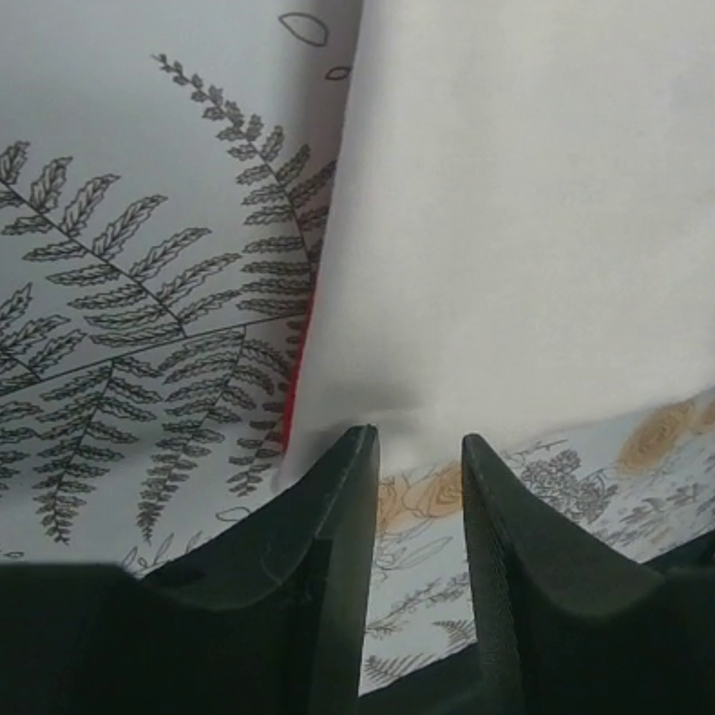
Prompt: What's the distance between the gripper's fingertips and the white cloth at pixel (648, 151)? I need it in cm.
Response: 8.3

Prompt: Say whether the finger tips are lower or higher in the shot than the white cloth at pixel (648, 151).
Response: lower

